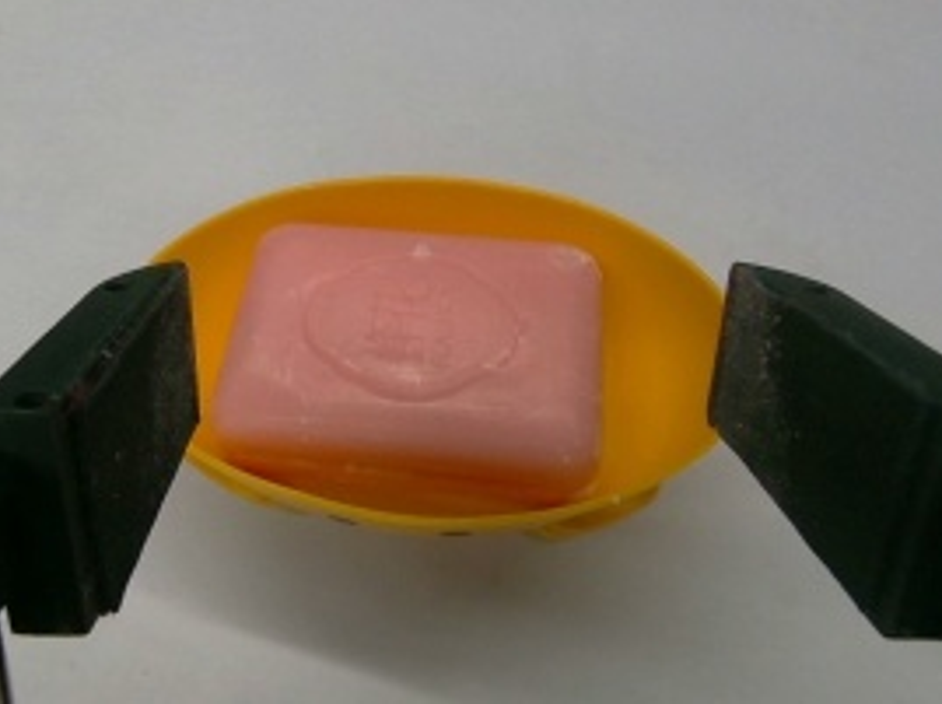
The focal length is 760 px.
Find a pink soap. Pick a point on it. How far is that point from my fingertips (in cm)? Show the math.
Where the fingertips would meet: pixel (451, 327), depth ~ 11.2 cm
Pink soap: pixel (411, 387), depth ~ 14.7 cm
Ahead = object depth - fingertip depth = 14.7 - 11.2 = 3.5 cm
Right of the fingertips ~ -0.5 cm
Down from the fingertips ~ 1.4 cm
Straight-line distance = sqrt(ahead**2 + right**2 + down**2) = sqrt(3.5**2 + (-0.5)**2 + 1.4**2) = 3.8 cm
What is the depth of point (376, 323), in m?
0.154
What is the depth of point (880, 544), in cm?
7.3
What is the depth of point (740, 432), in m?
0.097
